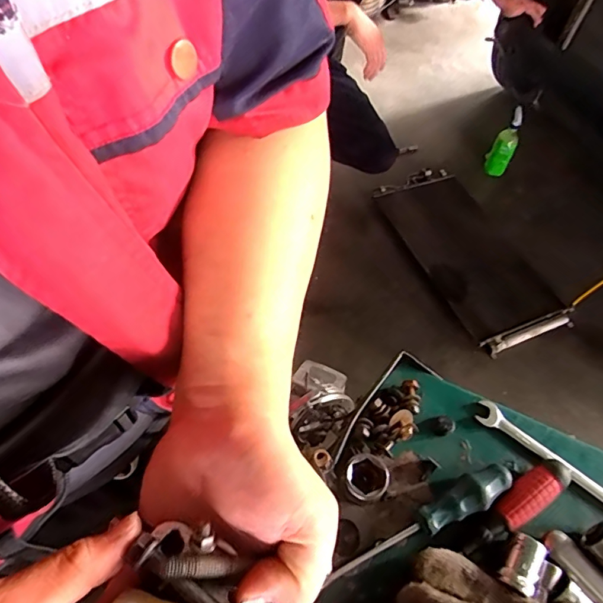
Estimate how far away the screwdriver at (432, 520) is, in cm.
34.6
